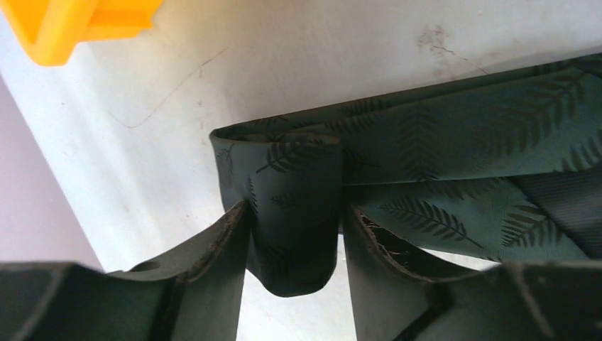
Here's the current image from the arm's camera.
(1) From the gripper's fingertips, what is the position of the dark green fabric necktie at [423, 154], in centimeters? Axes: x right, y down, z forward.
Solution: 5.1, -2.4, -2.7
